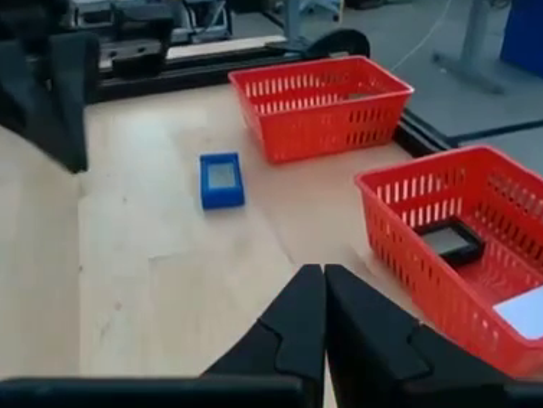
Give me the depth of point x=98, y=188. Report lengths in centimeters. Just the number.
41.3
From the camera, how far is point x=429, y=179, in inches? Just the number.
13.0
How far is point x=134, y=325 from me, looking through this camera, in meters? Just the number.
0.285
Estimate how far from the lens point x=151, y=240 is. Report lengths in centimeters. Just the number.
35.2
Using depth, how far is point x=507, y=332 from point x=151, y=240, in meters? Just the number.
0.245
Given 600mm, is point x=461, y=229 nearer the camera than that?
Yes.
